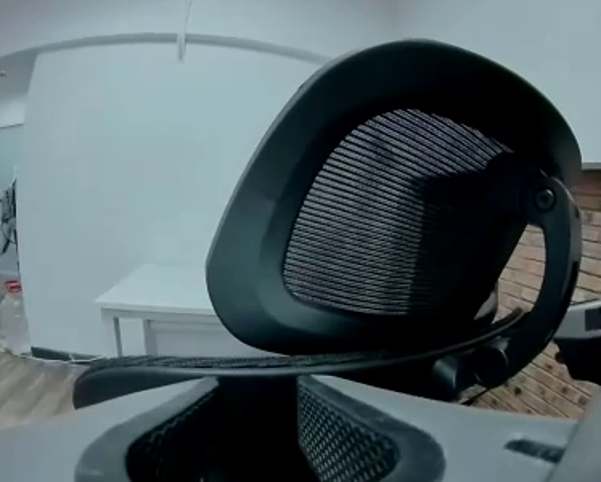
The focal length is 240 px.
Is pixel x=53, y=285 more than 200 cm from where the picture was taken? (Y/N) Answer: N
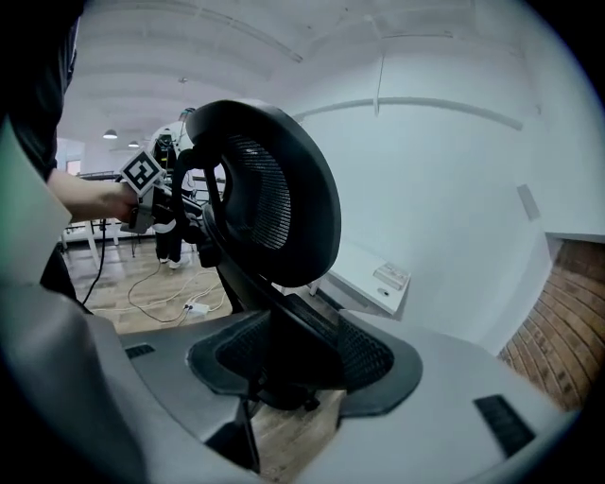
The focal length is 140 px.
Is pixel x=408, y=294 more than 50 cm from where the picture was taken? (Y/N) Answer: Y
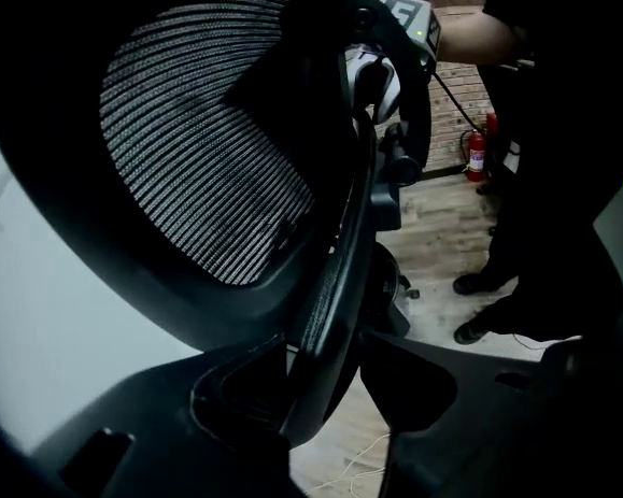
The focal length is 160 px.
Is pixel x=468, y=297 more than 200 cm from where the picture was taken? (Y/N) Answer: N
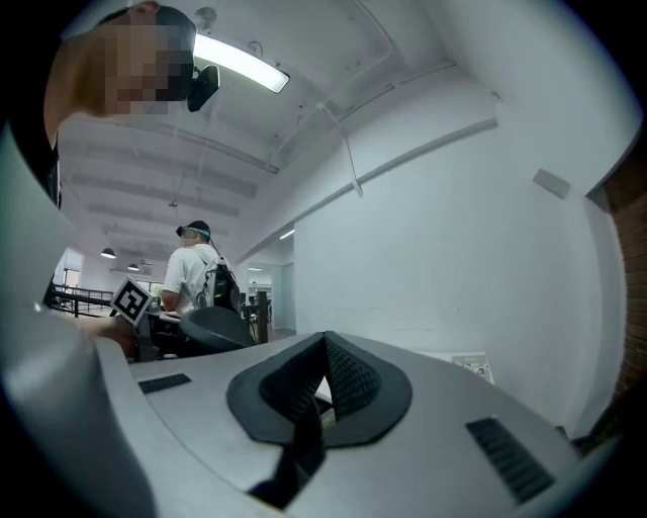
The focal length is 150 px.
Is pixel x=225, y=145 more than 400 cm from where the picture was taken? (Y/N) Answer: N
